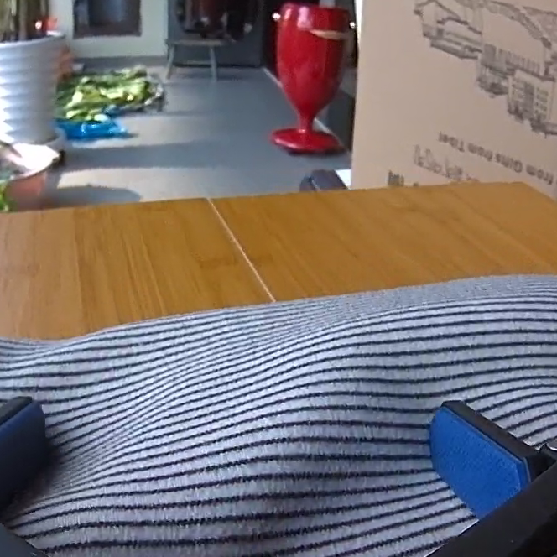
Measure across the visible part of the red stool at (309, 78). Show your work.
Real span ≈ 22.3 cm
Edges: (276, 77), (340, 80)
Apparent span = √((340 − 276)² + (80 − 77)²) = 64 px
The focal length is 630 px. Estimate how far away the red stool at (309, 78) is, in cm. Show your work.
Depth = focal length × real span ÷ apparent span = 630 × 22.3 ÷ 64 = 219.5 cm
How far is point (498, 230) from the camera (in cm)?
37.9
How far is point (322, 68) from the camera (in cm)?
200.7
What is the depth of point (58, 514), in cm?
11.7
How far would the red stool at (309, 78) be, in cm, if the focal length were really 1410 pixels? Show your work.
Depth = focal length × real span ÷ apparent span = 1410 × 22.3 ÷ 64 = 491.3 cm
